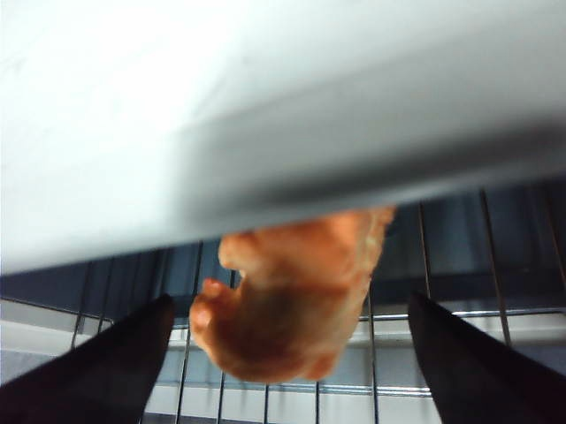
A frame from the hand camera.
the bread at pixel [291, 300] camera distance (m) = 0.13
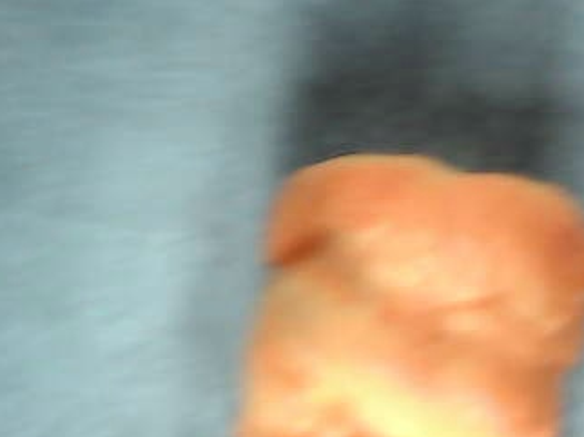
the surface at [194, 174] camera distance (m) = 0.18
